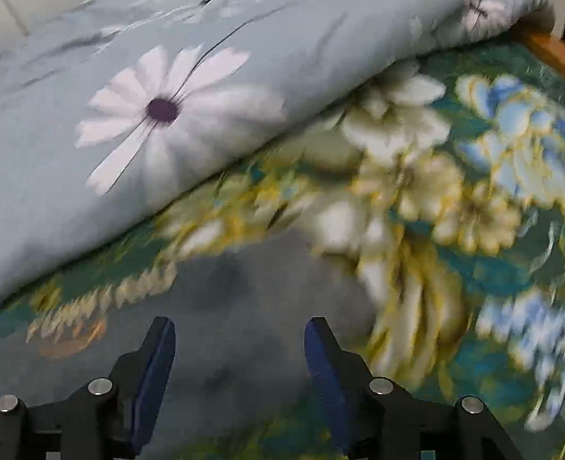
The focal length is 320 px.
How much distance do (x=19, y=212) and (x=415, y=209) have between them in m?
0.381

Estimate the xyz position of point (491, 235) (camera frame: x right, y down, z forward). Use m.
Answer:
(0.177, 0.003, 0.232)

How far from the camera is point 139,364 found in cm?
8.3

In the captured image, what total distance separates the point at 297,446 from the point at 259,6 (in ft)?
1.370

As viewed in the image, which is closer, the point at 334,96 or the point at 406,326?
the point at 406,326

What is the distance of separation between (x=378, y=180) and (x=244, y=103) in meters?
0.133

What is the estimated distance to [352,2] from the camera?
26.9 centimetres

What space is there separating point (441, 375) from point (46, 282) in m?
0.361

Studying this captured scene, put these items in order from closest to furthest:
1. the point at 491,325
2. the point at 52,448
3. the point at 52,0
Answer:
the point at 52,448 < the point at 491,325 < the point at 52,0

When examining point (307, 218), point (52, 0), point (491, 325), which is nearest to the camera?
point (491, 325)

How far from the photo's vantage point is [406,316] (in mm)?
214

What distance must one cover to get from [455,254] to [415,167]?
0.088 metres

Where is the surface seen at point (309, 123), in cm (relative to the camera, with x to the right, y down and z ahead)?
(2.8, -10.4, 30.8)

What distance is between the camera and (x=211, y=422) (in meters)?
0.186

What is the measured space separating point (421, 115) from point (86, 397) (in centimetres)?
35.0

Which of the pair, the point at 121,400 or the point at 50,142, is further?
the point at 50,142

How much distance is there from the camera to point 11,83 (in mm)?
453

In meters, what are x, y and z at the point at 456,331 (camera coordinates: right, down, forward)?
(0.127, 0.070, 0.202)

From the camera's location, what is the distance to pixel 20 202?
10.18 inches

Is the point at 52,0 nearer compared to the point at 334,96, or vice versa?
the point at 334,96

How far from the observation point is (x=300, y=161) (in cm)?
29.5

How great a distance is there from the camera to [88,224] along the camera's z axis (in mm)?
266

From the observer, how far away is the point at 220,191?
0.936 feet
